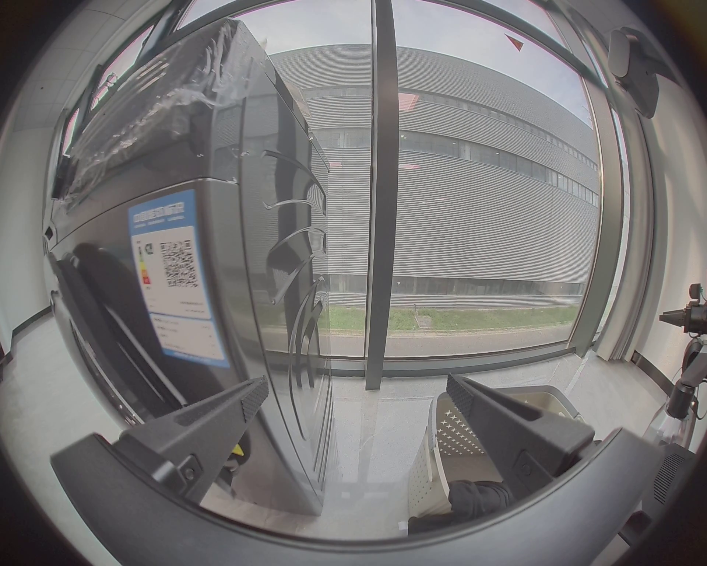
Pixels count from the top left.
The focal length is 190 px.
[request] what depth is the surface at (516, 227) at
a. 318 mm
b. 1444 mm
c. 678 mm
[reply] c
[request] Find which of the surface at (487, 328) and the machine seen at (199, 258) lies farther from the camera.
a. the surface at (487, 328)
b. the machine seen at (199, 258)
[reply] a
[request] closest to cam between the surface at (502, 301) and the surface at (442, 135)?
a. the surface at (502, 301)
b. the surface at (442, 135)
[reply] b
